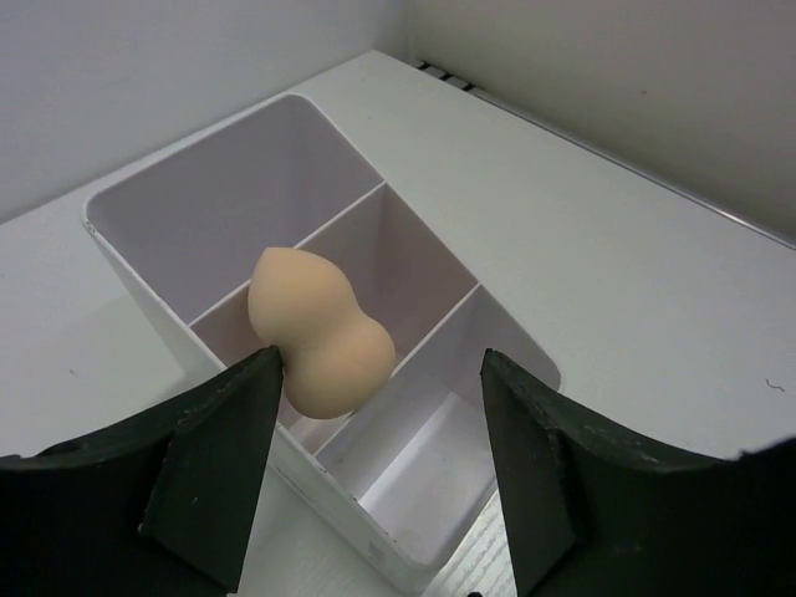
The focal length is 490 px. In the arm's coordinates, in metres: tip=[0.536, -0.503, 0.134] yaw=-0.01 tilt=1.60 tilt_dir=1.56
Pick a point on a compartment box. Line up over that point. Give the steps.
Compartment box: at (224, 200)
Going straight down, the gripper lands at: (380, 376)
Offset right in the picture ~ -0.064 m
Offset up in the picture ~ 0.070 m
Picture right, in the arm's axes = (cos(yaw), sin(yaw)) = (cos(-0.01), sin(-0.01)) = (1.000, -0.010)
Picture up, in the arm's axes = (-sin(yaw), cos(yaw)) = (0.010, 1.000)
Move = offset right * picture right + offset up * picture up = -0.064 * (1.000, -0.010) + 0.070 * (0.010, 1.000) = (-0.063, 0.071) m
New position = tip + move = (0.536, -0.503) + (-0.063, 0.071) = (0.473, -0.432) m
Length of the move = sqrt((-0.063)**2 + 0.071**2) = 0.095 m
Lined up before the move (within 0.02 m)? 0.095 >= 0.02, so no
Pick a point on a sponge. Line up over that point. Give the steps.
Sponge: at (316, 336)
Going straight down, the gripper lands at: (380, 376)
Offset right in the picture ~ -0.020 m
Offset up in the picture ~ 0.004 m
Picture right, in the arm's axes = (cos(yaw), sin(yaw)) = (cos(-0.01), sin(-0.01)) = (1.000, -0.010)
Picture up, in the arm's axes = (-sin(yaw), cos(yaw)) = (0.010, 1.000)
Move = offset right * picture right + offset up * picture up = -0.020 * (1.000, -0.010) + 0.004 * (0.010, 1.000) = (-0.020, 0.004) m
New position = tip + move = (0.536, -0.503) + (-0.020, 0.004) = (0.516, -0.499) m
Length of the move = sqrt((-0.020)**2 + 0.004**2) = 0.02040 m
Lined up before the move (within 0.02 m)? 0.02040 >= 0.02, so no
